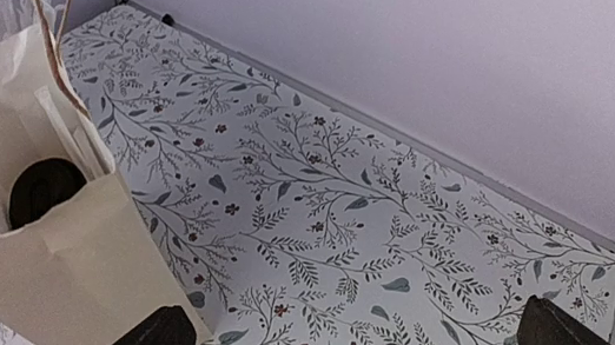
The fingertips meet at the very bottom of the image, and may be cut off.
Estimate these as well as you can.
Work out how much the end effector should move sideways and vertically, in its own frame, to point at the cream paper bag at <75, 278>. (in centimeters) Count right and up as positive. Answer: [-15.7, -7.0]
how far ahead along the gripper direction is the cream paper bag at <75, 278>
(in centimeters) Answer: 6.6
